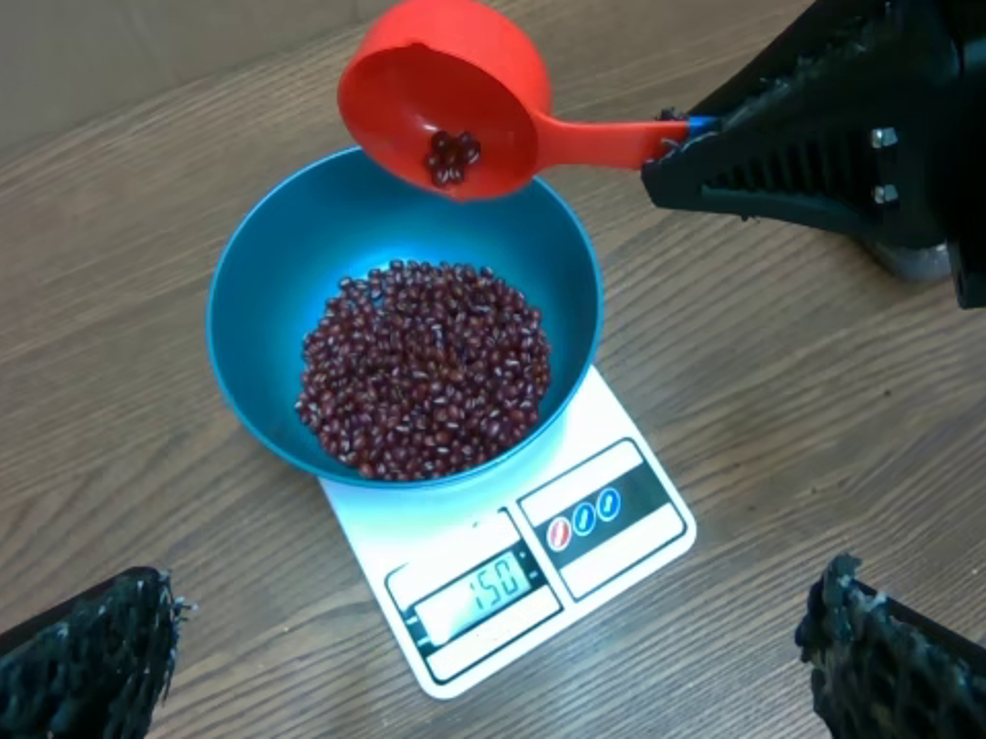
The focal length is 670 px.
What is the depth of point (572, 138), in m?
0.19
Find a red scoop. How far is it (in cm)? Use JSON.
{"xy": [444, 72], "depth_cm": 18.5}
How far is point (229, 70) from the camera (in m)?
0.48
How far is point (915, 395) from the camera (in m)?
0.37
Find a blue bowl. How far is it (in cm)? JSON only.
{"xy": [344, 218], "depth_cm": 33.7}
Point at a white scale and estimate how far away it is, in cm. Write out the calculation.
Location: (500, 553)
Edges: (376, 595), (651, 450)
Apparent span = √((651 - 376)² + (595 - 450)²) = 311 px
Physical span ≈ 15.2 cm
Distance from the camera = focal length × physical span / apparent span = 670 × 15.2 / 311 = 32.7 cm
